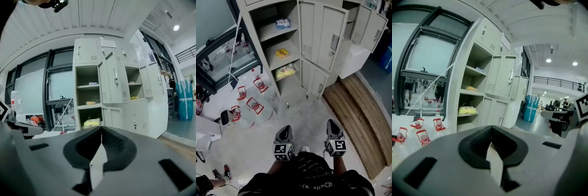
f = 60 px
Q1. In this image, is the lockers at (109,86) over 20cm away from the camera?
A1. yes

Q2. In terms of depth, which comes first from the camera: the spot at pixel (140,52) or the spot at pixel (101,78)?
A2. the spot at pixel (101,78)

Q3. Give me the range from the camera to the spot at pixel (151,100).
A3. about 62.5cm

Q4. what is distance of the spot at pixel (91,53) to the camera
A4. about 60.6cm

